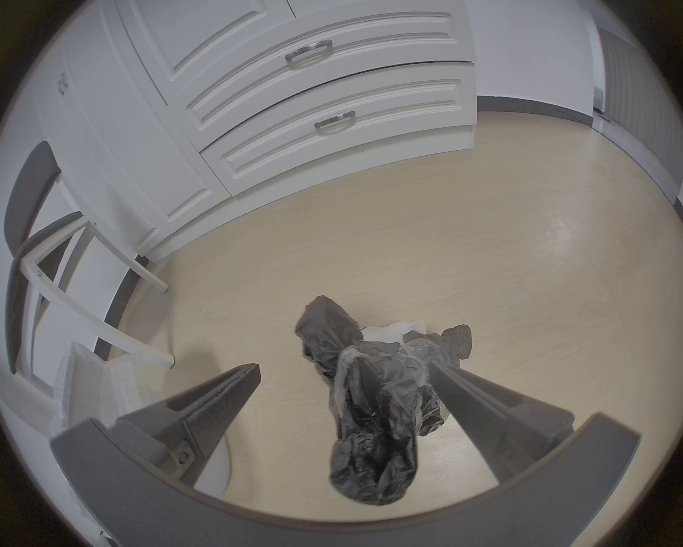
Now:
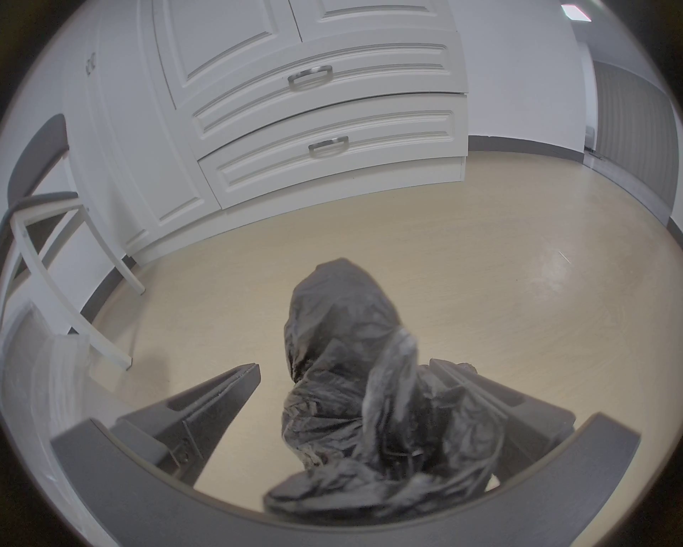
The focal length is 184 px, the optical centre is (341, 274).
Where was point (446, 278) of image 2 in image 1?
[461, 255]
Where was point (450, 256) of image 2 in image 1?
[464, 233]
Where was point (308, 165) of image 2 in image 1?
[315, 143]
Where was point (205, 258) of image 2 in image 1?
[224, 247]
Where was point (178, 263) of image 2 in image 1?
[196, 255]
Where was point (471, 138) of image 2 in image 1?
[479, 99]
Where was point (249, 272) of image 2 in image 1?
[274, 258]
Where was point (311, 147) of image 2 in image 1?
[316, 125]
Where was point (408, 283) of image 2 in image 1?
[427, 261]
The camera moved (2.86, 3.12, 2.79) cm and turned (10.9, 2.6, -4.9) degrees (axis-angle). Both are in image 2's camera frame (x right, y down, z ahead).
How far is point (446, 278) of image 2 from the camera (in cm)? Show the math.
In image 1: (461, 255)
Lens distortion: too large to triangulate
Depth by eye ≈ 24.1 cm
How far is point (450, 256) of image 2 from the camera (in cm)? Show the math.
In image 1: (464, 233)
Lens distortion: too large to triangulate
Depth by eye ≈ 26.9 cm
